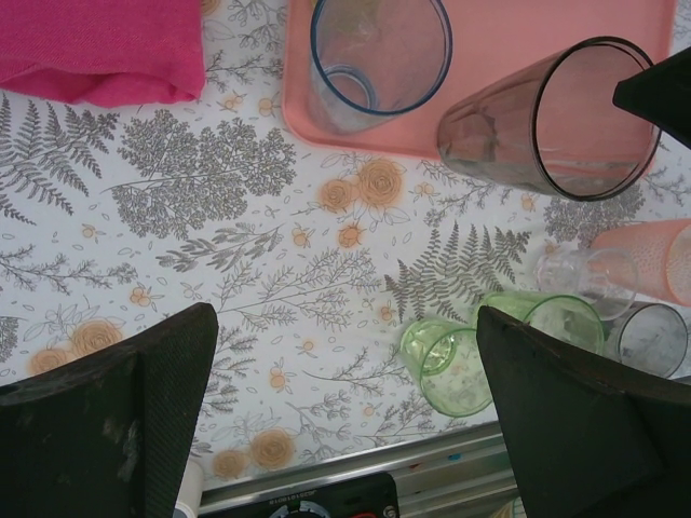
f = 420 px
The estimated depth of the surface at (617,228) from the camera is 42.5 centimetres.
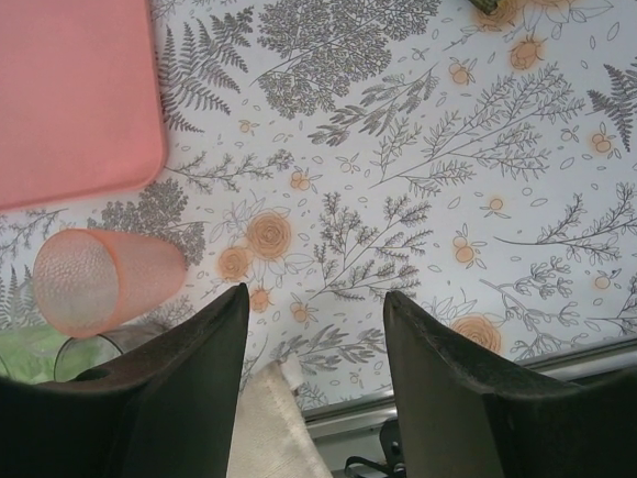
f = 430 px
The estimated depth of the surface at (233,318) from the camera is 12.3 centimetres.
